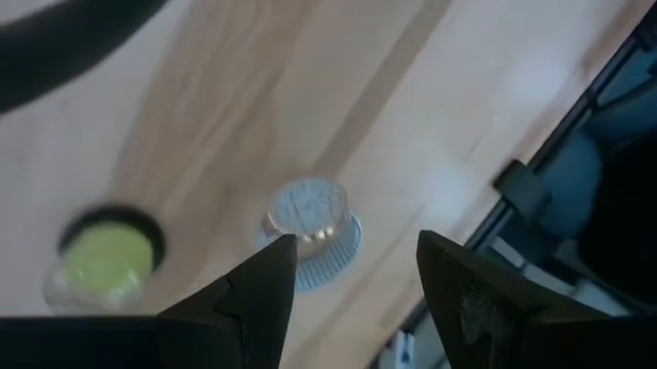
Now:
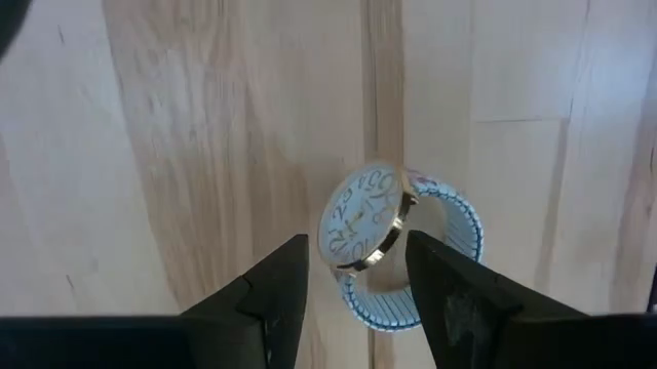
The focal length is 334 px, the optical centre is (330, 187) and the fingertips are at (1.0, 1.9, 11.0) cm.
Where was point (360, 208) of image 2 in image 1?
[309, 203]
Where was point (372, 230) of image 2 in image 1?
[313, 221]
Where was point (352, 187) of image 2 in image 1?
[306, 185]
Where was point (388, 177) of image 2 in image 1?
[336, 196]
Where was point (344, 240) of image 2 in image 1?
[289, 215]
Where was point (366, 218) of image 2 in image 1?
[312, 212]
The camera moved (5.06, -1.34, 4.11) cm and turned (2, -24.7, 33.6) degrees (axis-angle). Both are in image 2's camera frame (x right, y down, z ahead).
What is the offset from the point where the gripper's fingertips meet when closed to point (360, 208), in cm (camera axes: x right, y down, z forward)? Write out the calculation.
Same point in image 1: (309, 203)
Lens distortion: small
Without the rotation = (309, 203) rotated by (-2, 24.7, -33.6) degrees = (468, 182)
Parallax in x = 468 - 360 = 108 px
Pixels from centre = 468 - 330 = 138 px
Depth = (focal length * move right - pixels from centre * move ahead) / parallax = (334 * 5.06 - 138 * 4.11) / 108 = (1690.04 - 567.18) / 108 = 1122.86 / 108 = 10.4 cm
Right of the camera = (x - centre x) * depth / focal length = (360 - 330) * 10.4 / 334 = 0.9 cm
Down from the camera = (y - centre y) * depth / focal length = (208 - 187) * 10.4 / 334 = 0.7 cm
From the fingertips = (right, down, depth) - fingertips = (0.9, 0.7, 10.4) - (1.0, 1.9, 11.0) = (-0.1, -1.2, -0.6) cm
Would closing now pinch that exact spot? maybe
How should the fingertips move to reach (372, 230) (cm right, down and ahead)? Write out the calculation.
Same point in image 1: (313, 221)
Lens distortion: small
Without the rotation = (313, 221) rotated by (-2, 24.7, -33.6) degrees = (483, 196)
Parallax in x = 483 - 372 = 111 px
Pixels from centre = 483 - 330 = 153 px
Depth = (focal length * move right - pixels from centre * move ahead) / parallax = (334 * 5.06 - 153 * 4.11) / 111 = (1690.04 - 628.83) / 111 = 1061.21 / 111 = 9.6 cm
Right of the camera = (x - centre x) * depth / focal length = (372 - 330) * 9.6 / 334 = 1.2 cm
Down from the camera = (y - centre y) * depth / focal length = (230 - 187) * 9.6 / 334 = 1.2 cm
From the fingertips = (right, down, depth) - fingertips = (1.2, 1.2, 9.6) - (1.0, 1.9, 11.0) = (0.2, -0.7, -1.4) cm
Would closing now pinch that exact spot? maybe
